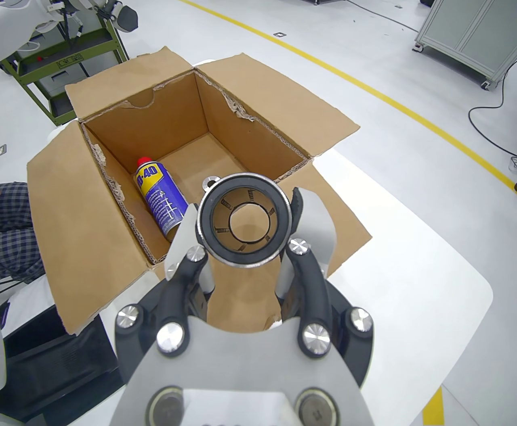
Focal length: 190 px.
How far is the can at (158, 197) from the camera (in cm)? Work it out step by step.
True size ≈ 6.0 cm
Edges: (147, 204), (177, 187)
Size in the image = sqrt((177 - 147)^2 + (204 - 187)^2) = 34 px
Distance from the camera = focal length * true size / size in the image = 190 * 6.0 / 34 = 33.5 cm
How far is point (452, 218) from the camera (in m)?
1.040
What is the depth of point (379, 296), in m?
0.319
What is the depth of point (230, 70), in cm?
36.1
